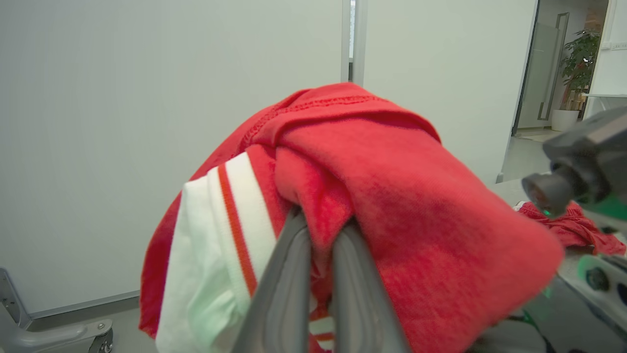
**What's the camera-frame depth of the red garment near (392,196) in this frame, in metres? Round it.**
Roughly 0.07m from the viewpoint.

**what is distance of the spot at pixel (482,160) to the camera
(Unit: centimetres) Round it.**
Roughly 118cm from the viewpoint.

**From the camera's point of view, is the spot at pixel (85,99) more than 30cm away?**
yes

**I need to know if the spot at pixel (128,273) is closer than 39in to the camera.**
yes

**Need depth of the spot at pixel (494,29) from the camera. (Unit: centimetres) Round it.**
99cm, roughly.

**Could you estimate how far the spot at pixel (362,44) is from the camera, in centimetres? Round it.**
I'd estimate 78cm.

